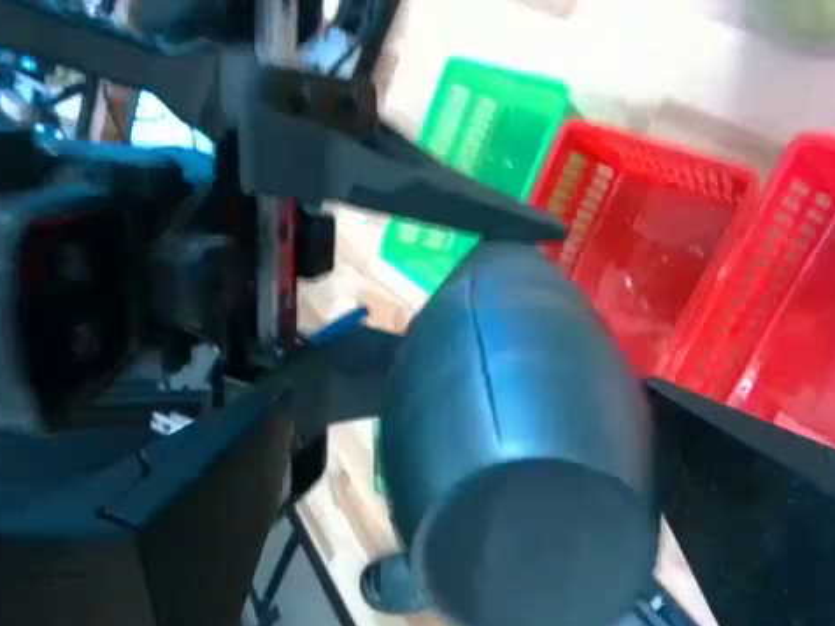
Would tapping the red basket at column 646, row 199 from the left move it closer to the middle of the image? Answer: No
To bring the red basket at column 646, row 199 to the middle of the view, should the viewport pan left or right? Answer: Right
